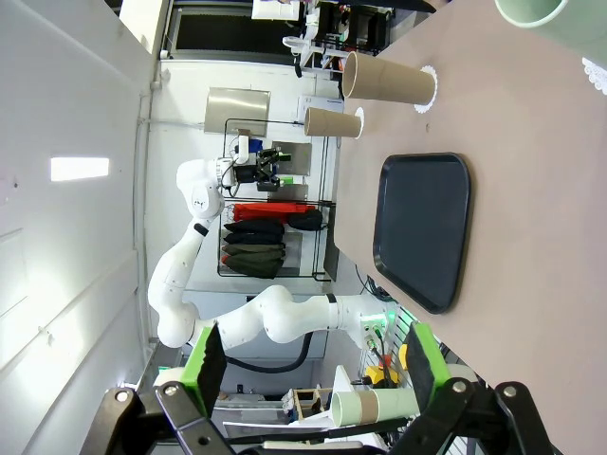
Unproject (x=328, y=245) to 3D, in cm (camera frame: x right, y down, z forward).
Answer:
(29.6, 8.3, 449.2)

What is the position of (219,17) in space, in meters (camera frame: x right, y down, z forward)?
(-1.185, -3.032, 3.912)

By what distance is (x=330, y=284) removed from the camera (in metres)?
4.438

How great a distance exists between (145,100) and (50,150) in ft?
6.807

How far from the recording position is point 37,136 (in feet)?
5.620

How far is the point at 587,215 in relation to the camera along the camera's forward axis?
0.261 m

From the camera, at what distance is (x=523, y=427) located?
7.5cm

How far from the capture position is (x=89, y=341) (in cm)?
259.4

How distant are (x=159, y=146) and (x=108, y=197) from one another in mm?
1263

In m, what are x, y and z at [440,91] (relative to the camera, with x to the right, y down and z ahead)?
(0.239, -0.262, 0.539)

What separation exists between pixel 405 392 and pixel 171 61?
4545mm

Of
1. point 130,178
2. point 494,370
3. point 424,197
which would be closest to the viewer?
point 494,370

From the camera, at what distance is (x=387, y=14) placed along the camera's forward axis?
2607mm

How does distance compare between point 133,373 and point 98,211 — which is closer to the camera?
point 98,211

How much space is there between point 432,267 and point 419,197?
13.9cm

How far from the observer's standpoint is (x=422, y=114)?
0.607 metres

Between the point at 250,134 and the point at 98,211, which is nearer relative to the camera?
the point at 98,211

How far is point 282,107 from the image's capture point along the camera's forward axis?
415.8cm

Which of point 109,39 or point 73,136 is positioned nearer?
point 73,136

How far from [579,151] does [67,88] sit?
289.8cm

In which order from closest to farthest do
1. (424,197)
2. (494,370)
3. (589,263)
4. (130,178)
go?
(589,263)
(494,370)
(424,197)
(130,178)

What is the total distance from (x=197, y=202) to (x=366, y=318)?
0.616 m

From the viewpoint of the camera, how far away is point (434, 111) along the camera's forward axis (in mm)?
563
